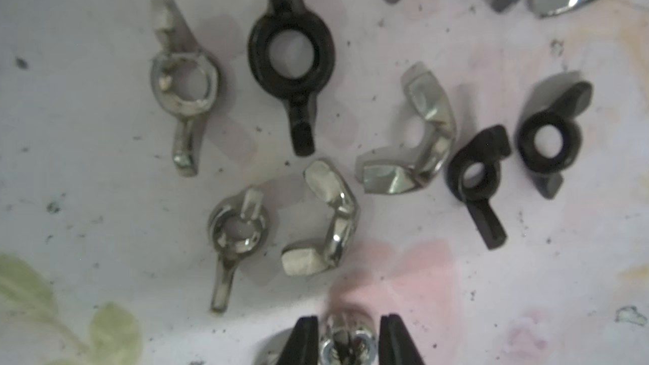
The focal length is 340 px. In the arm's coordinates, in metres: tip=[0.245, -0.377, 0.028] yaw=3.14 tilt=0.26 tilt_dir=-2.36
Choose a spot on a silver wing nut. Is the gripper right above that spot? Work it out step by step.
Silver wing nut: pixel (346, 355)
Where the gripper would land: (341, 297)
Offset right in the image ≈ 0.000 m
Offset up in the image ≈ -0.016 m
Image right, in the arm's axes = (cos(yaw), sin(yaw)) = (cos(3.14), sin(3.14)) = (-1.000, 0.002)
Image up, in the arm's axes = (-sin(yaw), cos(yaw)) = (-0.002, -1.000)
Move = offset right * image right + offset up * image up = 0.000 * (-1.000, 0.002) + (-0.016) * (-0.002, -1.000) = (0.000, 0.016) m
Goal = tip + move = (0.245, -0.377) + (0.000, 0.016) = (0.245, -0.361) m
Distance to move = sqrt(0.000^2 + 0.016^2) = 0.016 m
Lined up (within 0.02 m)? 0.016 < 0.02, so yes
